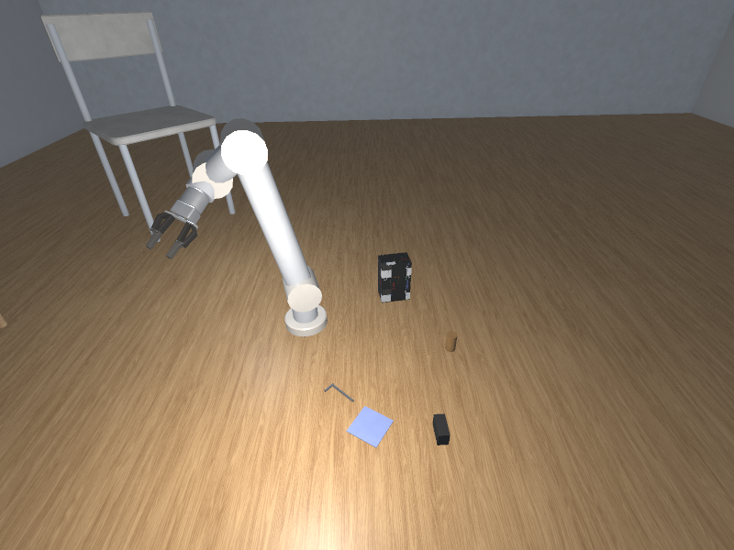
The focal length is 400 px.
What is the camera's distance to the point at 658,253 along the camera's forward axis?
1.637m

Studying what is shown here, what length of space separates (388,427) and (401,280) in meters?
0.519

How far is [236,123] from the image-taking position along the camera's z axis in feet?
3.088

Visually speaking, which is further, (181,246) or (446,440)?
(181,246)

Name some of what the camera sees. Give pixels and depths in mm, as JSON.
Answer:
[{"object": "block", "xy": [440, 429], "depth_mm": 947}, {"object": "tile", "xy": [370, 426], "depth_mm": 998}, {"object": "box", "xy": [394, 277], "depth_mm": 1348}]

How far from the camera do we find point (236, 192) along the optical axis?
2237 mm

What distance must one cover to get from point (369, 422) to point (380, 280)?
514mm

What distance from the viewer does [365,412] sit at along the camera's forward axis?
103.1cm

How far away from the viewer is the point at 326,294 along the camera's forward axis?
144.9cm

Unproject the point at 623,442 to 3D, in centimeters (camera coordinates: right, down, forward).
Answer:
(61.3, 40.0, 95.4)

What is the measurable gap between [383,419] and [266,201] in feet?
2.064

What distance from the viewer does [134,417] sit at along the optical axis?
1035 mm

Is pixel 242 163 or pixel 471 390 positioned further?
pixel 471 390

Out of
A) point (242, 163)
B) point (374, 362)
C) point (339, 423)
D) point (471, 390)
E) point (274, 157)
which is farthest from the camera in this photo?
point (274, 157)

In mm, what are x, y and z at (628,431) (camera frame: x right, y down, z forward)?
(640, 383, 977)

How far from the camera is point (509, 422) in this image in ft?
3.295

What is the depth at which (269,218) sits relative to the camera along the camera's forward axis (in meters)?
1.041

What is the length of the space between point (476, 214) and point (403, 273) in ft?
2.588
